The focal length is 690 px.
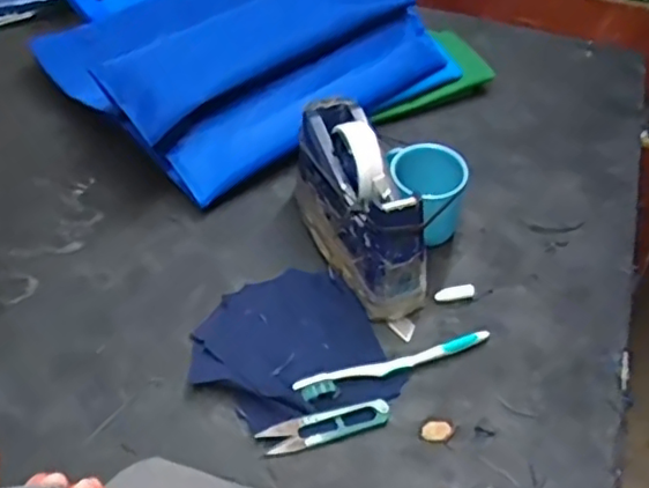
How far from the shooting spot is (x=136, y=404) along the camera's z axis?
0.57 meters

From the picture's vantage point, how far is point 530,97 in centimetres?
87.2

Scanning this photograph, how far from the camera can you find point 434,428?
0.55 m

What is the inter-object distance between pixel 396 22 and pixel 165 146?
0.34 meters

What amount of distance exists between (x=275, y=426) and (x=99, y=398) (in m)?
0.15

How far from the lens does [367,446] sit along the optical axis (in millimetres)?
541

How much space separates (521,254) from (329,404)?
0.27 m

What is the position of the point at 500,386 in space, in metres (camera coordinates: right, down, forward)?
(0.148, 0.120, 0.580)

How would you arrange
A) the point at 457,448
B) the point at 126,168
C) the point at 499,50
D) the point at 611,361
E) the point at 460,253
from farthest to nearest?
the point at 499,50, the point at 126,168, the point at 460,253, the point at 611,361, the point at 457,448

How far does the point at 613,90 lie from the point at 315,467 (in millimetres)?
672

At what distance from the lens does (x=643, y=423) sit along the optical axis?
1.46m

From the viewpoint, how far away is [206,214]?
733 millimetres

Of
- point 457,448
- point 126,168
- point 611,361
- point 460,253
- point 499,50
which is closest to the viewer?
point 457,448

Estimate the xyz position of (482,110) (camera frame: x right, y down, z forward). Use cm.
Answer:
(20.8, -17.6, 89.1)

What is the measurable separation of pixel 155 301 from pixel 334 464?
0.23m

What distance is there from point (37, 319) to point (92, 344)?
0.06m

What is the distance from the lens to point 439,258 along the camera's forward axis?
69.3 cm

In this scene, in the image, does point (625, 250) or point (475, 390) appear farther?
point (625, 250)

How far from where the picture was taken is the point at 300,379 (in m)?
0.57

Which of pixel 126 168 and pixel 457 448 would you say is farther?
pixel 126 168

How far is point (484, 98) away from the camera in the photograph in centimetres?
89.8

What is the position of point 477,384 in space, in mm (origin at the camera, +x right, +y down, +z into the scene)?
(129, 117, 579)
